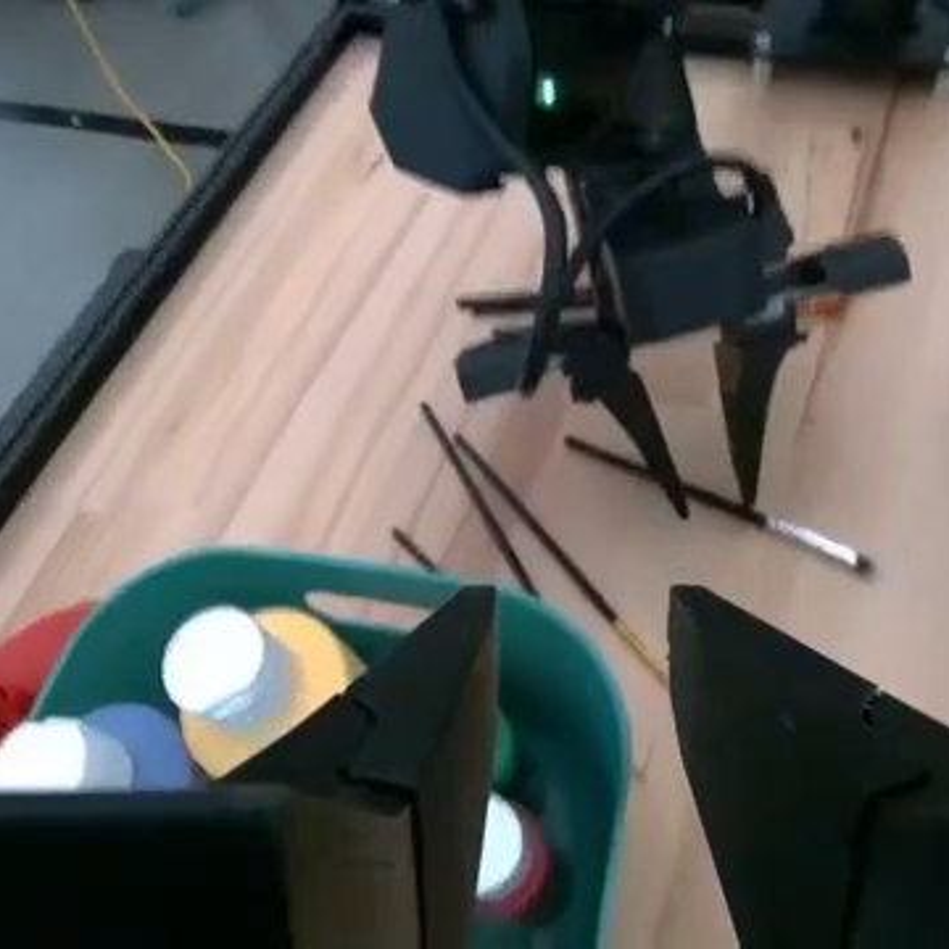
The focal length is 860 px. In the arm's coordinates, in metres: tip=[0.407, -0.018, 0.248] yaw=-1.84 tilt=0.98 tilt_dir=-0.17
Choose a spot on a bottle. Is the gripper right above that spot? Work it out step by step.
Bottle: pixel (257, 668)
Where the gripper would land: (643, 927)
Gap right in the picture ≈ -0.086 m
Gap up in the picture ≈ 0.037 m
Picture right, in the arm's axes = (cos(yaw), sin(yaw)) = (cos(-1.84), sin(-1.84)) = (-0.266, -0.964)
Picture up, in the arm's axes = (-sin(yaw), cos(yaw)) = (0.964, -0.266)
Move = gap right × picture right + gap up × picture up = -0.086 × (-0.266, -0.964) + 0.037 × (0.964, -0.266) = (0.059, 0.073) m
New position = tip + move = (0.407, -0.018) + (0.059, 0.073) = (0.466, 0.055) m
Length of the move = √(0.059² + 0.073²) = 0.094 m
Lined up (within 0.02 m)? 0.094 ≥ 0.02, so no
